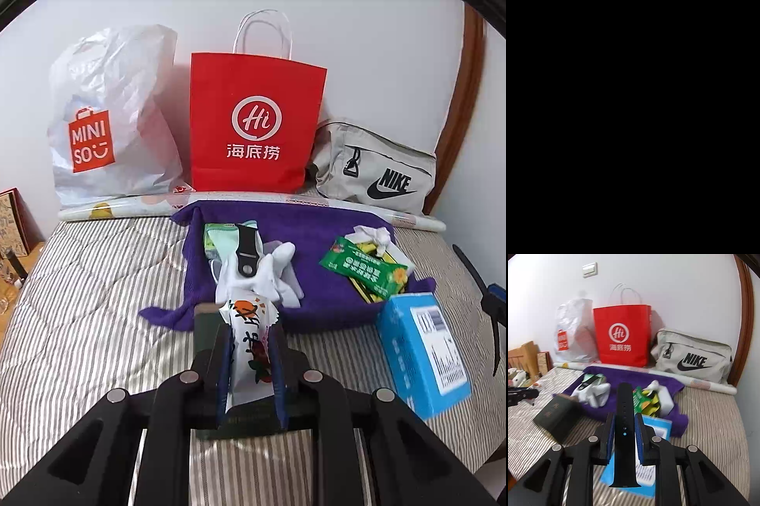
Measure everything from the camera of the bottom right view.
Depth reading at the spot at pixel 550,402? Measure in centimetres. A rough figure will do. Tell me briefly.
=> Roughly 26 centimetres from the viewpoint.
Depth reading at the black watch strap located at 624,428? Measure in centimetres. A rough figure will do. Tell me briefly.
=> Roughly 11 centimetres from the viewpoint.
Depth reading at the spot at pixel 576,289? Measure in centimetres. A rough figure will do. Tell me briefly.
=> Roughly 48 centimetres from the viewpoint.
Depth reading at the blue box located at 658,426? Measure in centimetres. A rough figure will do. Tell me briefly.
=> Roughly 22 centimetres from the viewpoint.
